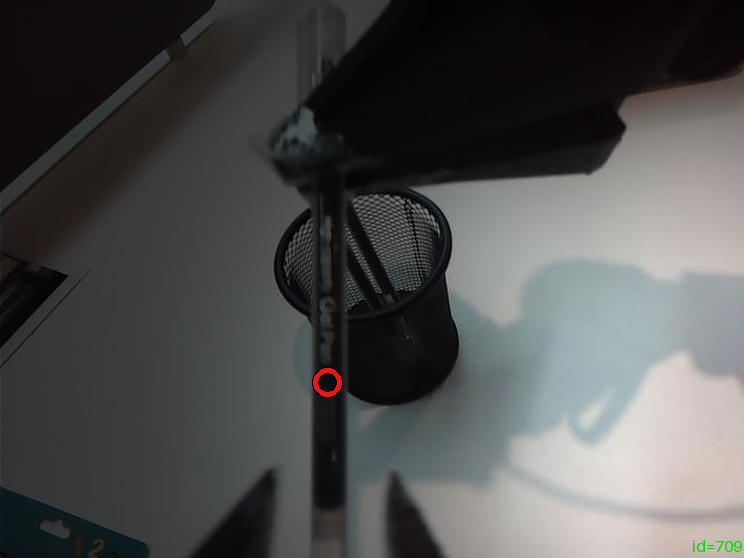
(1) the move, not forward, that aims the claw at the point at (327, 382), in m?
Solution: 0.003 left, 0.001 up
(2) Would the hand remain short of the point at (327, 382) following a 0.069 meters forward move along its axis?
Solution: no
